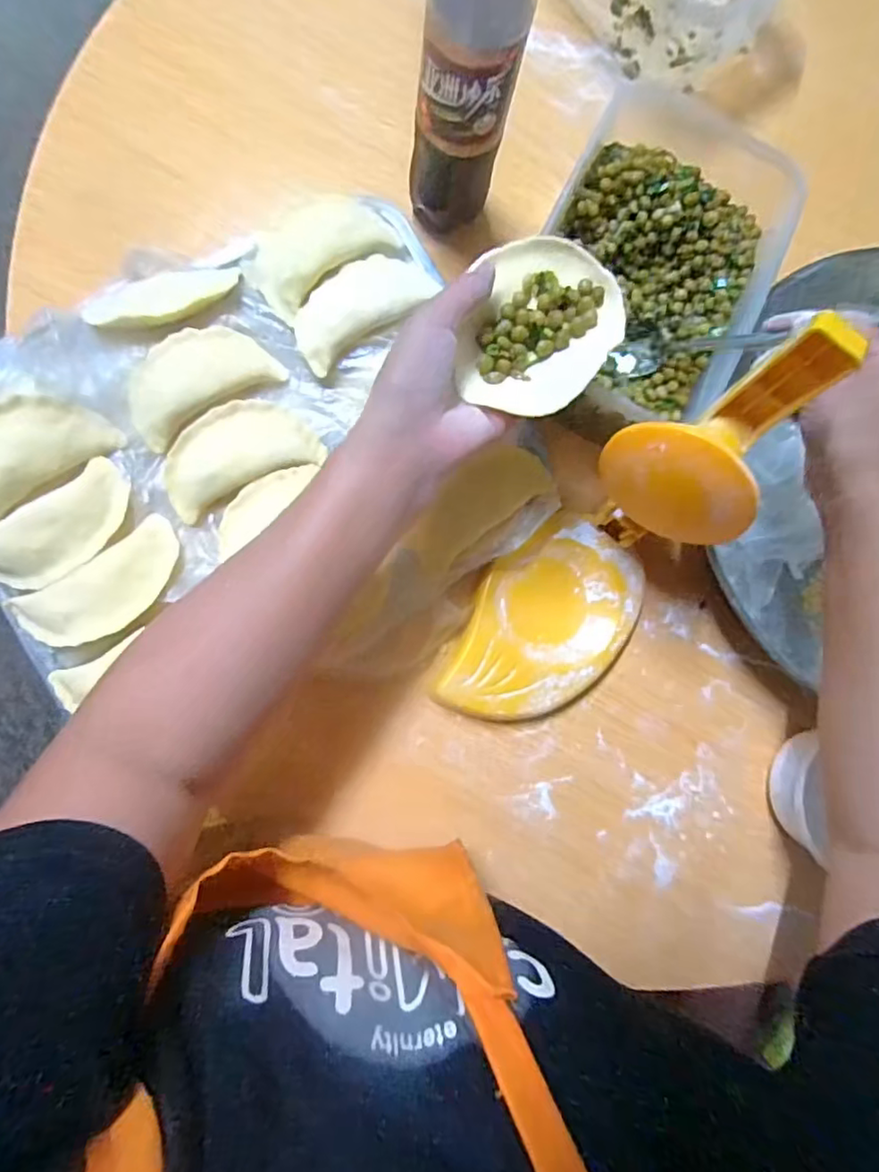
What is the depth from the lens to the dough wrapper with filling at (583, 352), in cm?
34.3
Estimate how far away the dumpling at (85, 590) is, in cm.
38.4
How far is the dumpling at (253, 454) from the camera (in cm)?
40.0
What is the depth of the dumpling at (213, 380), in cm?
40.3
